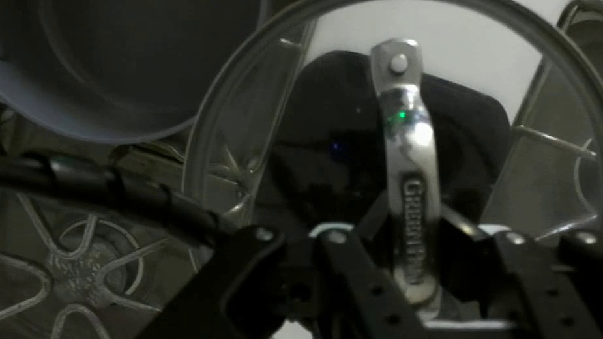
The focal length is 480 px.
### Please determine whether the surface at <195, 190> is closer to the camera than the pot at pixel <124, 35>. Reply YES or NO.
YES.

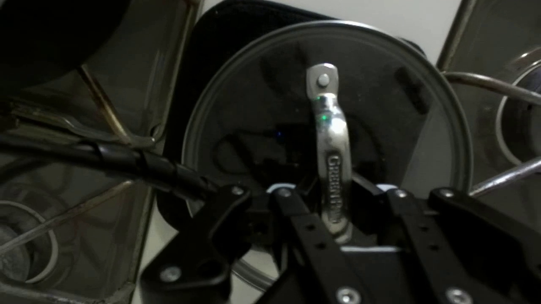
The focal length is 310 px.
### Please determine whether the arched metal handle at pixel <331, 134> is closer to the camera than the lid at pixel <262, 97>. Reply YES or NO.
YES.

